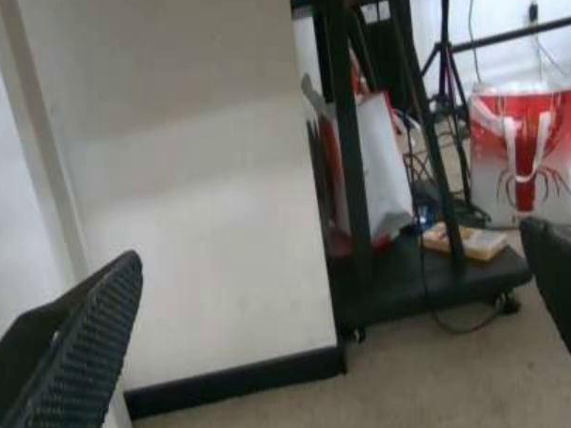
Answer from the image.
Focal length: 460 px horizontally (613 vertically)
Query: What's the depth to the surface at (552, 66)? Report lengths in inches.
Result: 113.1 in
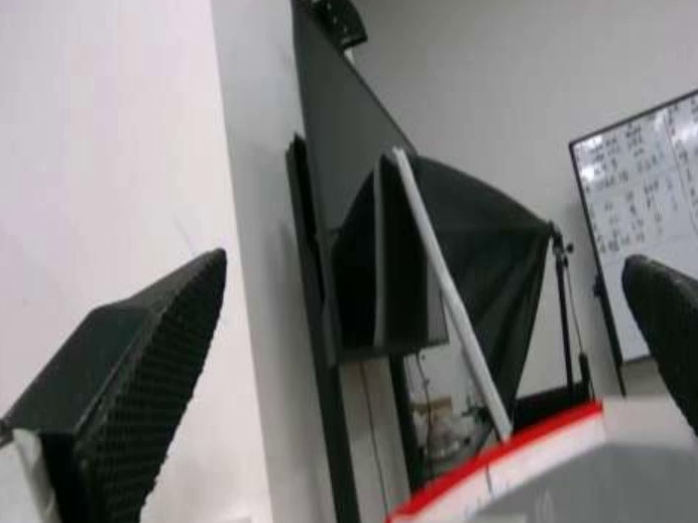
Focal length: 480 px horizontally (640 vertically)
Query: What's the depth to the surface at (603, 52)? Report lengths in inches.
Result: 102.2 in
